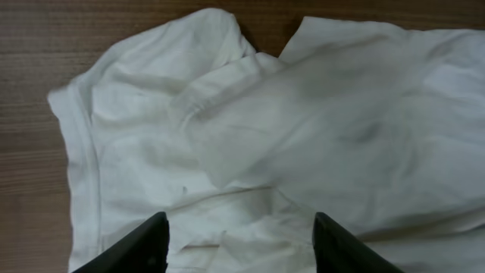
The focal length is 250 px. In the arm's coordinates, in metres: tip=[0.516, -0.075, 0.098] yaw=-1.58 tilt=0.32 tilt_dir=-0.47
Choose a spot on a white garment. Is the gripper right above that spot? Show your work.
White garment: at (334, 129)
Going straight down, the gripper lands at: (221, 155)
Error right in the image ≈ 0.099 m
Error up in the image ≈ 0.021 m
Image right, in the arm's axes = (cos(yaw), sin(yaw)) = (cos(-1.58), sin(-1.58)) = (-0.009, -1.000)
Image up, in the arm's axes = (-sin(yaw), cos(yaw)) = (1.000, -0.009)
Move = error right × image right + error up × image up = 0.099 × (-0.009, -1.000) + 0.021 × (1.000, -0.009) = (0.020, -0.099) m
New position = tip + move = (0.516, -0.075) + (0.020, -0.099) = (0.536, -0.174) m
Length of the move = √(0.020² + (-0.099)²) = 0.101 m
Lined up (within 0.02 m)? 0.101 ≥ 0.02, so no
